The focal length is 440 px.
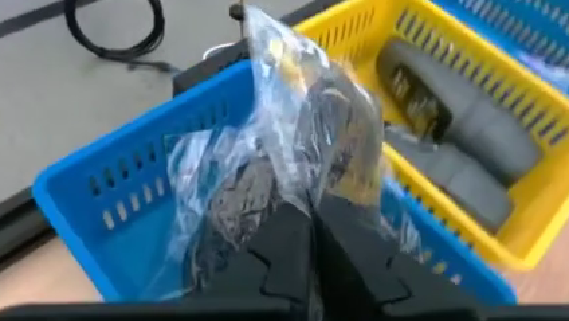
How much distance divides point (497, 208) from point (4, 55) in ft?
4.427

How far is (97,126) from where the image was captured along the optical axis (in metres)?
1.121

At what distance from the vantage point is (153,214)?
0.205 metres

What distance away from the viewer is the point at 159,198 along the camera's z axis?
0.663 feet

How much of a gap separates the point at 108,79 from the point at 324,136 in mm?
1215

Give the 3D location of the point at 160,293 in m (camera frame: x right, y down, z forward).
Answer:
(-0.054, 0.057, 0.188)

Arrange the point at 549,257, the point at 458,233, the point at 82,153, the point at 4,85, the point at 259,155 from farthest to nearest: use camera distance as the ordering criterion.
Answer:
the point at 4,85, the point at 549,257, the point at 458,233, the point at 82,153, the point at 259,155

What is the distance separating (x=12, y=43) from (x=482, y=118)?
134.8cm

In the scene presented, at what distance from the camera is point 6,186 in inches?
39.32

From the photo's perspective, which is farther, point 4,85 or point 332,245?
point 4,85

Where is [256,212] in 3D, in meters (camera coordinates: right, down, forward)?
(-0.007, 0.014, 0.116)

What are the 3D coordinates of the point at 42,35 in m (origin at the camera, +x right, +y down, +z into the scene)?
(-0.718, -0.369, 1.230)

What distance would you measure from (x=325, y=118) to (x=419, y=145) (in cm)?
11.4

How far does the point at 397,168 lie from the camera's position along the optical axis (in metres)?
0.187

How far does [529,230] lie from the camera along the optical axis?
0.638 feet

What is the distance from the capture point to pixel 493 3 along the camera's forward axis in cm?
33.2

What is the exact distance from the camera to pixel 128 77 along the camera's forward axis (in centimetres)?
121.7

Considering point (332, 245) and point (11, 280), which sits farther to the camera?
point (11, 280)

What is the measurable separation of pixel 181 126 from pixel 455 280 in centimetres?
12.5

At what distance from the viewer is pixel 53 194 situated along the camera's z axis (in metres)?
0.156

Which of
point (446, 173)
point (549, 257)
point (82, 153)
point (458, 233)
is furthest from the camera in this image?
point (549, 257)

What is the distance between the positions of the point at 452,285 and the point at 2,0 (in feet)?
5.186

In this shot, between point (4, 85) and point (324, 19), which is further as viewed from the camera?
point (4, 85)
